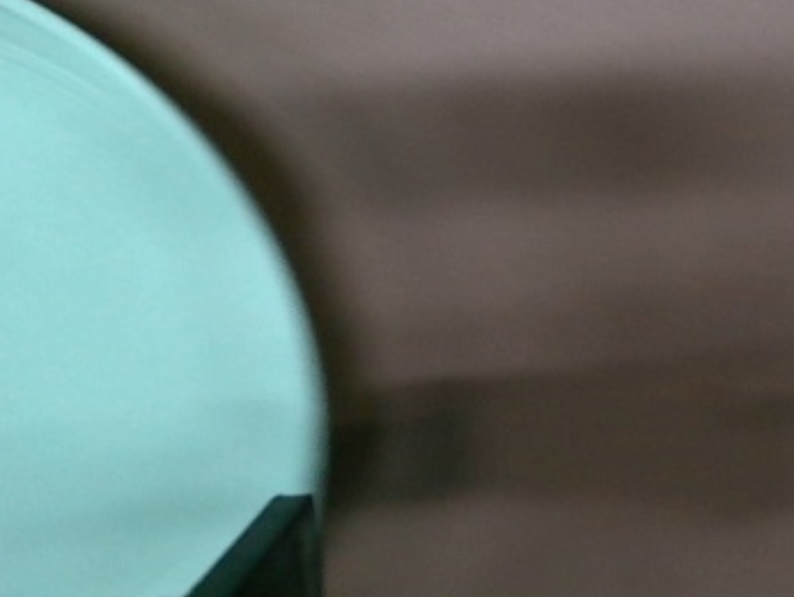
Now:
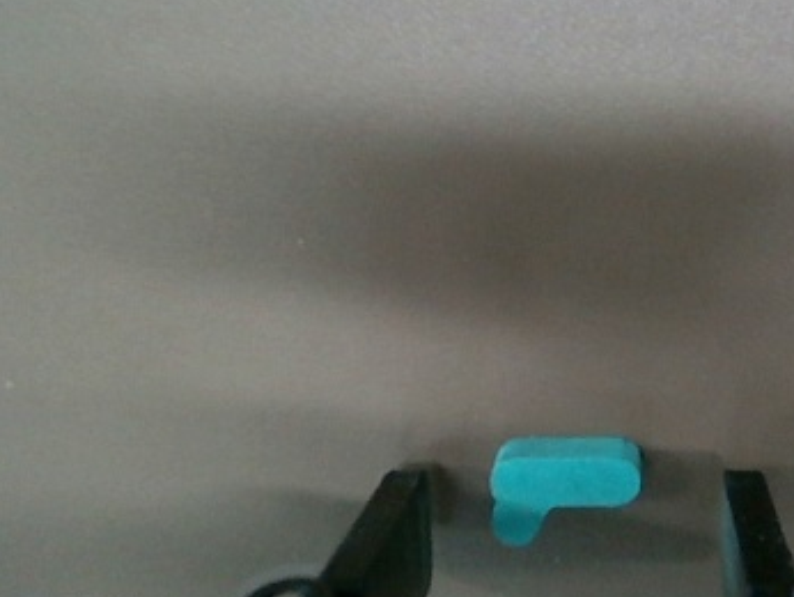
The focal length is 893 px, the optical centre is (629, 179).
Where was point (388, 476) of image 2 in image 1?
on the gripper
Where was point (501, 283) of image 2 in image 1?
out of view
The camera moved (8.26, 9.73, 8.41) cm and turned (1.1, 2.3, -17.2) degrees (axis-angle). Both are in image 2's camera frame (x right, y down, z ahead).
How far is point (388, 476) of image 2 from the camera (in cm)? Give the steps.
In image 1: it moves with the camera, so can't triangulate
Depth by eye: about 15.4 cm
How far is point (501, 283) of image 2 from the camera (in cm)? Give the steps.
In image 1: out of view, so can't triangulate
Depth by eye: about 15.1 cm
